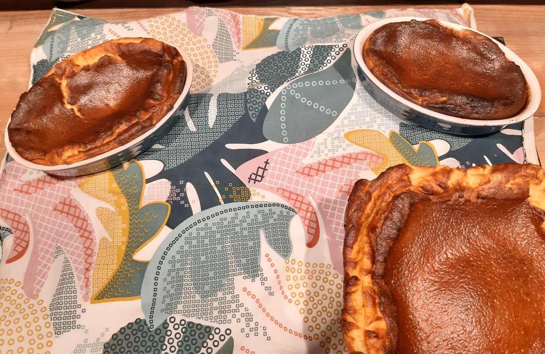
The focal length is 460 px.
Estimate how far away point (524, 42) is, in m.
0.571
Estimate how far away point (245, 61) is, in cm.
53.6
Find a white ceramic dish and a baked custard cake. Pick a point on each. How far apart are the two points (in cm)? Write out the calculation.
White ceramic dish: at (430, 115), depth ≈ 42.6 cm
Baked custard cake: at (97, 100), depth ≈ 44.7 cm
Difference in the image plane ≈ 31.4 cm
Depth difference = 44.7 − 42.6 = 2.1 cm
Straight-line distance = √(difference in the image plane² + depth difference²) = √(31.4² + 2.1²) = 31.5 cm
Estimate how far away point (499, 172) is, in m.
0.359
